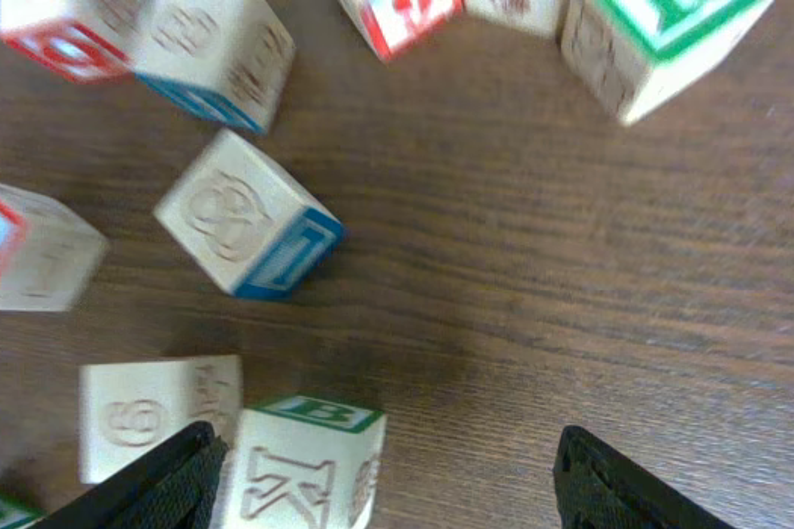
gap between jaw tips and the cube at pixel (14,251)? A rough figure will do. 5 inches
Depth of the green block at pixel (347,417) from the viewer? A rough figure will do. 5 inches
